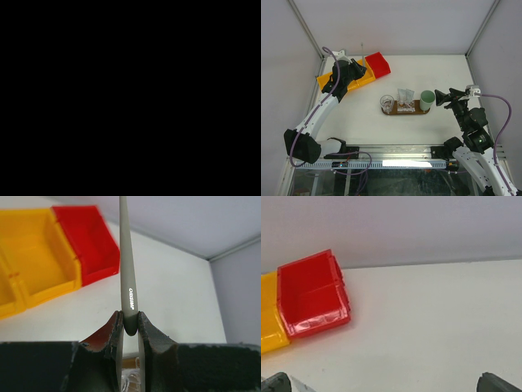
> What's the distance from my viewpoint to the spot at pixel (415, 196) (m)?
0.704 metres
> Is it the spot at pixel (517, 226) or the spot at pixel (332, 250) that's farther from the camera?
the spot at pixel (332, 250)
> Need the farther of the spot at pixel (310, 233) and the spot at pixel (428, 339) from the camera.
the spot at pixel (310, 233)
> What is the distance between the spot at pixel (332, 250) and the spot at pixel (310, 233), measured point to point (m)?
0.061 metres
